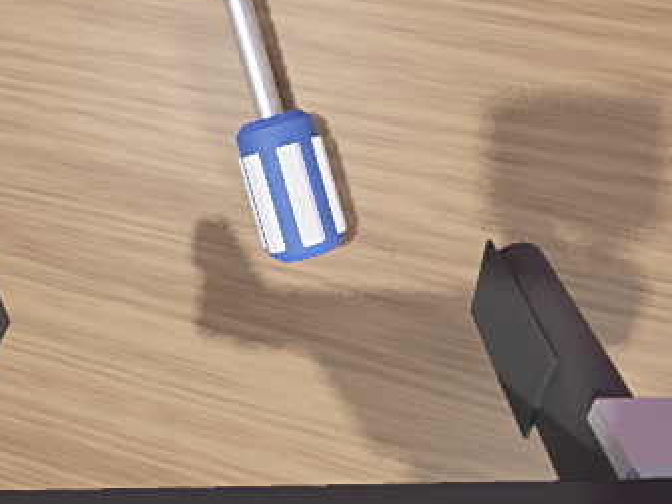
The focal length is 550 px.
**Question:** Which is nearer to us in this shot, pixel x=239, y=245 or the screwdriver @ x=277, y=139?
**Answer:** screwdriver @ x=277, y=139

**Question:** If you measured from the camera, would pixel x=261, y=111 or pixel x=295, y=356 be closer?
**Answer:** pixel x=261, y=111

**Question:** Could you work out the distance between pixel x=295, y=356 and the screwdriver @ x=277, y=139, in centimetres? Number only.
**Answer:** 8.6

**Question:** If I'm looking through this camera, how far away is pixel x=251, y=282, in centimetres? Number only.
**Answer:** 20.4

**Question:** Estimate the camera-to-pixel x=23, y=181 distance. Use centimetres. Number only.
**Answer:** 20.0

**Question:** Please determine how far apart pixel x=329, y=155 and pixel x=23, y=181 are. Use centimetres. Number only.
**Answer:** 12.1

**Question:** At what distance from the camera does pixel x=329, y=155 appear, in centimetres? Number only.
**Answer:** 19.1

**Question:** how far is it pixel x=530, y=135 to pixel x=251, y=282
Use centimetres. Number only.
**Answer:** 10.9

